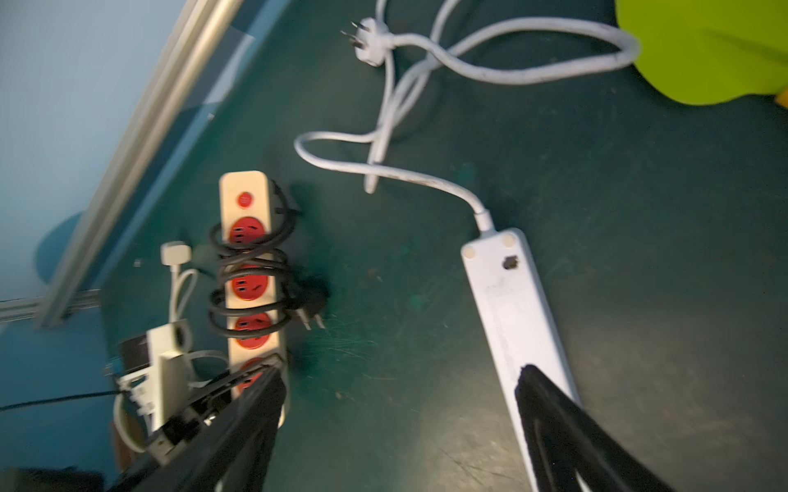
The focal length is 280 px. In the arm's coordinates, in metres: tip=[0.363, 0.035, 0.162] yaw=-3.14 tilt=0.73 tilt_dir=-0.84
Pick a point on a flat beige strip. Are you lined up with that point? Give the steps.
Flat beige strip: at (245, 188)
Spot straight below the gripper: (483, 316)
Error right in the image ~ -0.219 m
Error up in the image ~ 0.101 m
Image right, in the arm's axes = (cos(yaw), sin(yaw)) = (cos(-3.14), sin(-3.14)) = (-1.000, -0.002)
Image up, in the arm's axes = (-sin(yaw), cos(yaw)) = (0.002, -1.000)
Move = error right * image right + error up * image up = -0.219 * (-1.000, -0.002) + 0.101 * (0.002, -1.000) = (0.219, -0.101) m
Goal = tip + move = (0.363, 0.035) + (0.219, -0.101) = (0.582, -0.066) m
Distance to move = sqrt(0.219**2 + (-0.101)**2) = 0.241 m
Lined up (within 0.02 m)? 0.241 >= 0.02, so no
